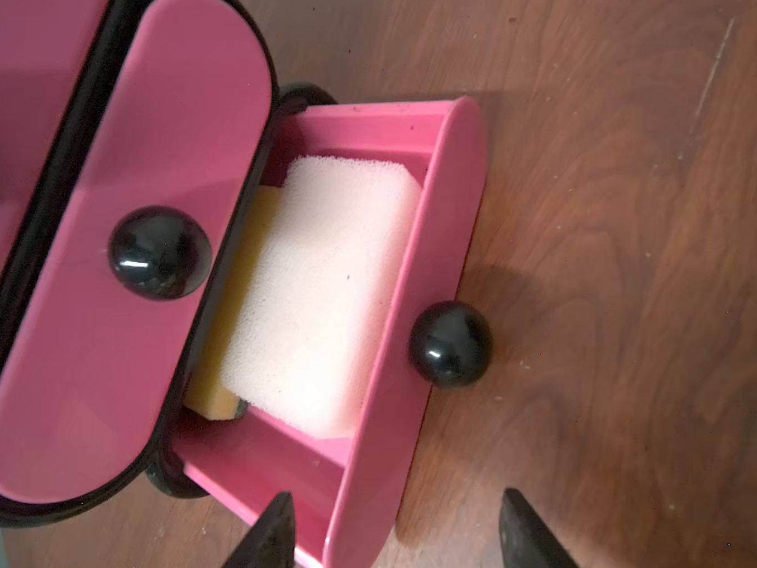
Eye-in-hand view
Drawing a vertical line through the round black knob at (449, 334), how many of the pale sponge and the round black knob lie strictly to its right in the picture: one or none?
none
Scanning the image column by column from right to left, which do you reach first, the round black knob or the pale sponge?
the round black knob
If paint floods the photo upward from the bottom, does the round black knob stay clear of it longer than the pale sponge?
no
